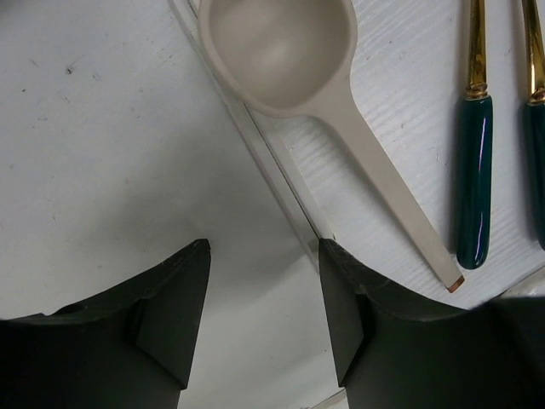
Prompt: The cream spoon at pixel (289, 51) from the point at (438, 25), distance, in metres? Reply in plain English.
Response: My estimate is 0.059 m.

Prompt: The point at (274, 244) from the point at (283, 25), distance, in metres? Reply in plain English.
Response: My estimate is 0.090 m.

Prompt: The point at (215, 240) from the point at (419, 239), distance, in metres? Reply in plain English.
Response: My estimate is 0.093 m.

Prompt: The point at (375, 39) from the point at (374, 266), distance, in metres? Reply in plain English.
Response: My estimate is 0.103 m.

Prompt: From the camera's point of view, is the point at (419, 239) more than 0.2 m away?
Response: nope

Prompt: please estimate depth for the cream spoon at pixel (289, 51)
(Unit: metres) Reply in plain English.
Response: It's roughly 0.114 m from the lens.

